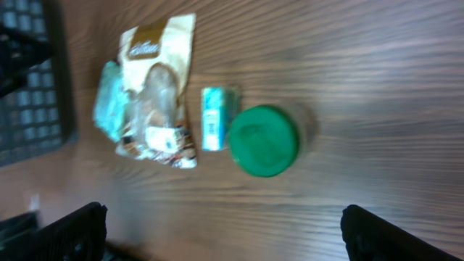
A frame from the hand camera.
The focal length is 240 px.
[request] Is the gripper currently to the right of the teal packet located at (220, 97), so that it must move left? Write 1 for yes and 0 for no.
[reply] 1
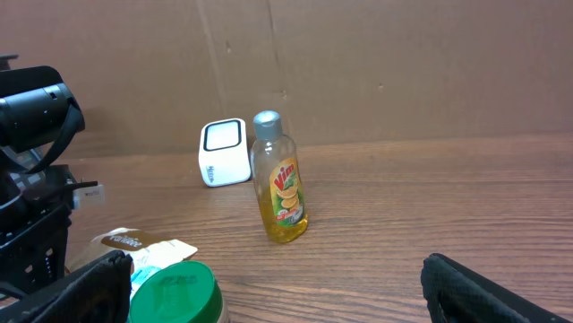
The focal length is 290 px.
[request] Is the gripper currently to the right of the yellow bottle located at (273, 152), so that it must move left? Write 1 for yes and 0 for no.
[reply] 1
